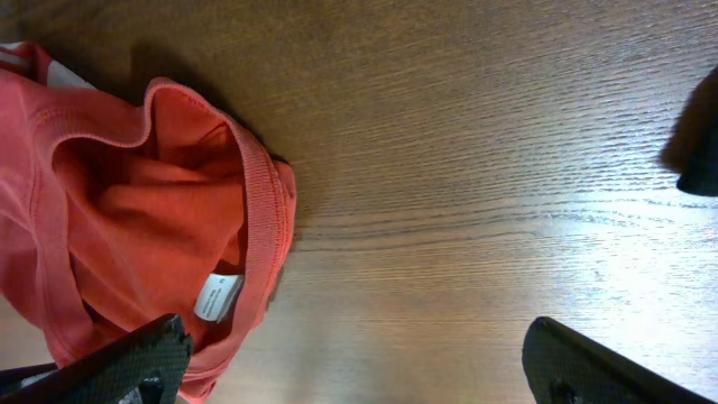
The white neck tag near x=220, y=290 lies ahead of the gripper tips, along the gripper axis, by 3.3 inches.
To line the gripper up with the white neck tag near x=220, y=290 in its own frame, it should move 2.8 inches left and 2.1 inches down.
